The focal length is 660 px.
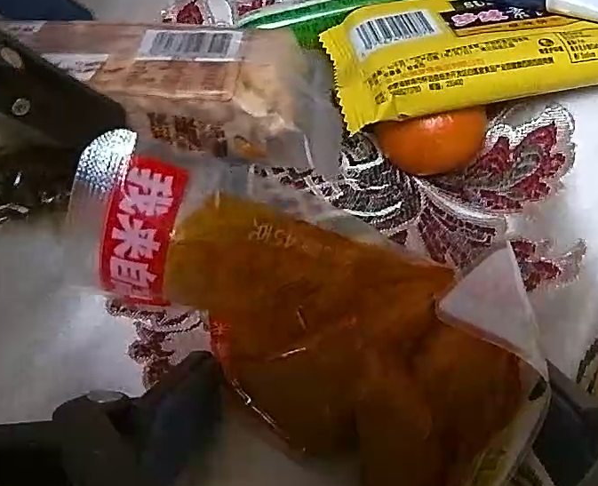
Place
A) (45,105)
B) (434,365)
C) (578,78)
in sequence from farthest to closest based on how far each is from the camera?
1. (578,78)
2. (45,105)
3. (434,365)

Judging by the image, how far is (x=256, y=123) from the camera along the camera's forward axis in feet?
0.581

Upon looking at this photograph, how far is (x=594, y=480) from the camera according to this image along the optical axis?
6.9 centimetres

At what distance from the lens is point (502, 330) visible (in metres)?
0.126

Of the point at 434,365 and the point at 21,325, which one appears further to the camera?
the point at 21,325

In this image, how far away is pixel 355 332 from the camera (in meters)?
0.136

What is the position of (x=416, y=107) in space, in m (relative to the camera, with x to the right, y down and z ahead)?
(0.032, -0.037, 0.177)

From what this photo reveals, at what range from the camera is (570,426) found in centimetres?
10.3

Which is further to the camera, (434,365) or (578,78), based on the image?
(578,78)

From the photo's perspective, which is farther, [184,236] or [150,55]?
[150,55]

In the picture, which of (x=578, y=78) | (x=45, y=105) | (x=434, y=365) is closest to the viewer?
(x=434, y=365)

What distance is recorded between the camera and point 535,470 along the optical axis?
12.8cm

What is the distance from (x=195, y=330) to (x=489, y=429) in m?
0.080

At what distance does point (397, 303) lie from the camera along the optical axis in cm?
13.4

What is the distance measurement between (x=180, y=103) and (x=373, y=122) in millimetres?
53

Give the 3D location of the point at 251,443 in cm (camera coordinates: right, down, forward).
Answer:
(-1.1, 4.5, 14.5)

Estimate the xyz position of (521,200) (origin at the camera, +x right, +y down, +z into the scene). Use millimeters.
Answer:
(64, -12, 186)

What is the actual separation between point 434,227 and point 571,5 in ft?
0.263

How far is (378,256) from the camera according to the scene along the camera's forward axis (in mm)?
140

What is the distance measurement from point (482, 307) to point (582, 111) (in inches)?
3.72

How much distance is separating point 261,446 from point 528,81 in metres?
0.120

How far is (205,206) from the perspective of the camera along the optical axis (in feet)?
0.471
